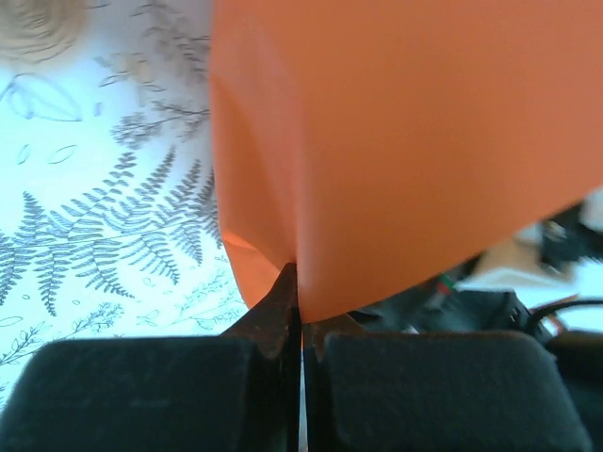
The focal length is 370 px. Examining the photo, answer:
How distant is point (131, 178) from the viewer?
0.606 ft

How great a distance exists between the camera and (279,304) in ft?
0.331

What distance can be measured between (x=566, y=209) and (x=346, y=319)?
96 millimetres

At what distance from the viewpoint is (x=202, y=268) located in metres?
0.261

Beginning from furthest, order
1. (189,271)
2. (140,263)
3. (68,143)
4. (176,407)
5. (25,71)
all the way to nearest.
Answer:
1. (189,271)
2. (140,263)
3. (68,143)
4. (25,71)
5. (176,407)

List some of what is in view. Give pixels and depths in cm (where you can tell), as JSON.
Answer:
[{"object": "orange paper", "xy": [405, 142]}, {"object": "fern-print table", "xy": [95, 234], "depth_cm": 18.8}]

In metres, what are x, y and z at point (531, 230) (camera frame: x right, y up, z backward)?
(0.090, -0.001, -0.141)

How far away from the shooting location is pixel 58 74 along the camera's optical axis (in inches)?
5.49

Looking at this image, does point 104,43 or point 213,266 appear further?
point 213,266

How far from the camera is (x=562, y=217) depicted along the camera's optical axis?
129 millimetres

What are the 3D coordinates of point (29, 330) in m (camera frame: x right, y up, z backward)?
(-0.141, -0.054, -0.192)

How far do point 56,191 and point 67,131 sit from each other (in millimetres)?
29

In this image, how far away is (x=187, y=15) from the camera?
0.160 metres

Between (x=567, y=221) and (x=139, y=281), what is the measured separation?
219 mm

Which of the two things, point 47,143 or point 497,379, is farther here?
point 47,143

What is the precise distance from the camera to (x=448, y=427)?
2.9cm

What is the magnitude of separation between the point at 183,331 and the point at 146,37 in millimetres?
213

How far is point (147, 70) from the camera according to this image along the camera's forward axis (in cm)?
16.1
